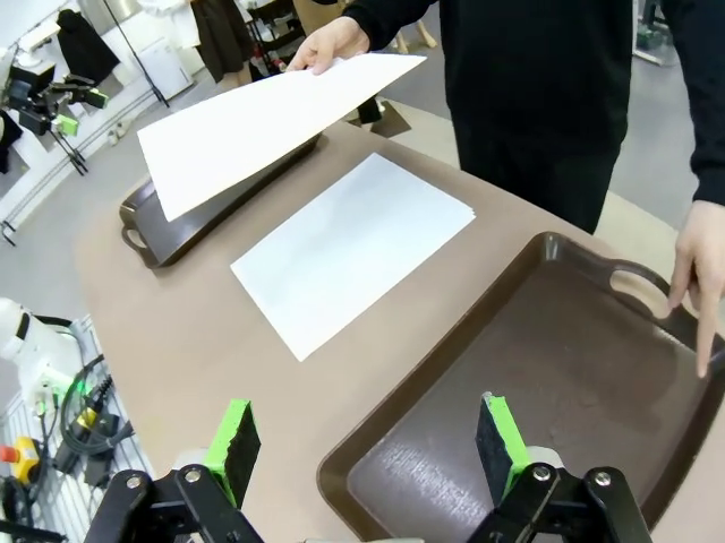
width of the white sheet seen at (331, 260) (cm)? About 29.7 centimeters.
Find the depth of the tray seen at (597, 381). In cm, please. About 36.6 centimeters.
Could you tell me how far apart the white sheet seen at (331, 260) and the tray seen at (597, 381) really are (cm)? About 36.2 centimeters.
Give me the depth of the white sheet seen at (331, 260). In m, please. About 0.548 meters.
